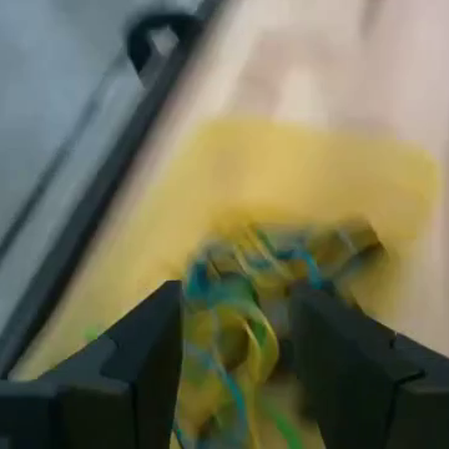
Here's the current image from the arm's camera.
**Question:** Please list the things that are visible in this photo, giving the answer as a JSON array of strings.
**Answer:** ["two black gripper fingers", "tangled yellow, blue and green strands", "flat yellow item", "pale wood-coloured surface", "black bar or edge", "black loop-shaped item", "grey area"]

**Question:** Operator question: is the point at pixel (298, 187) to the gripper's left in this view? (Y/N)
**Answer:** N

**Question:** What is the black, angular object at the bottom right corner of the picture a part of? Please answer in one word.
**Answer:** Gripper

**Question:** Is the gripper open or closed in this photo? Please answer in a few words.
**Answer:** It is open.

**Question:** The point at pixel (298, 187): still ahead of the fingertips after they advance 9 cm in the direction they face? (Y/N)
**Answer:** Y

